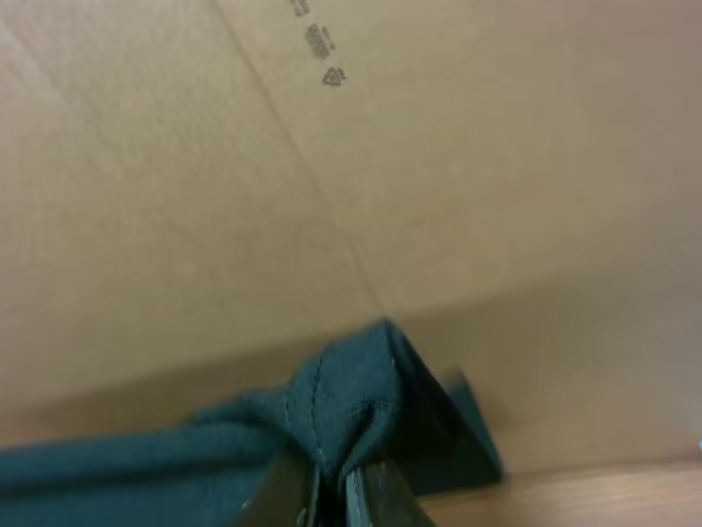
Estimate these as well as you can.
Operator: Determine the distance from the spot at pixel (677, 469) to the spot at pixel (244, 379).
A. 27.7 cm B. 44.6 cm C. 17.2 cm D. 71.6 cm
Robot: B
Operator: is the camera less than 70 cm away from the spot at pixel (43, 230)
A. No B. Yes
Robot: B
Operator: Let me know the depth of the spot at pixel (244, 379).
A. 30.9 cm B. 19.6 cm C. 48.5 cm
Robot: C
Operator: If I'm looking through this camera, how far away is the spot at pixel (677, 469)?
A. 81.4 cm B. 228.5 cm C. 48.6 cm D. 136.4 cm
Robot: C
